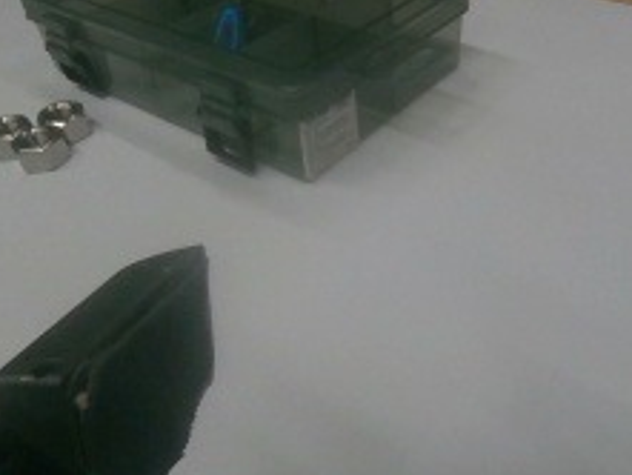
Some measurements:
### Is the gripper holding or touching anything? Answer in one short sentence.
No, the gripper does not appear to be holding or touching anything.

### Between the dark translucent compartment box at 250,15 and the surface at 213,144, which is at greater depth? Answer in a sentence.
Of the dark translucent compartment box at 250,15 and the surface at 213,144, the one farther from the camera is the dark translucent compartment box at 250,15.

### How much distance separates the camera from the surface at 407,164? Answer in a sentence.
The photo places the surface at 407,164 at a depth of 0.274m.

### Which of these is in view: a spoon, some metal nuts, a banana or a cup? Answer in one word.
Nuts

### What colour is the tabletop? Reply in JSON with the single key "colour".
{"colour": "white"}

